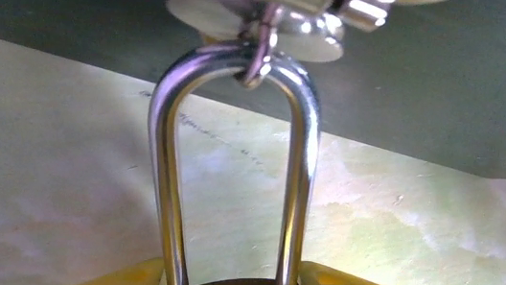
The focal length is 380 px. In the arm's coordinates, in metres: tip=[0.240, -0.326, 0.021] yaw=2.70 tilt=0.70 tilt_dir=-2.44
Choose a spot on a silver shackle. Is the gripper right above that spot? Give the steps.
Silver shackle: pixel (226, 59)
Spot straight below the gripper: (224, 253)
Error right in the image: about -0.015 m
Error up in the image: about 0.036 m
Image right, in the arm's axes = (cos(yaw), sin(yaw)) = (cos(2.70), sin(2.70)) = (-0.904, 0.427)
Image up, in the arm's axes = (-sin(yaw), cos(yaw)) = (-0.427, -0.904)
Move = error right * image right + error up * image up = -0.015 * (-0.904, 0.427) + 0.036 * (-0.427, -0.904) = (-0.002, -0.039) m
Target = tip + move = (0.240, -0.326) + (-0.002, -0.039) = (0.238, -0.365) m
Distance to move = sqrt((-0.002)^2 + (-0.039)^2) = 0.039 m
Lined up (within 0.02 m)? 0.039 >= 0.02, so no
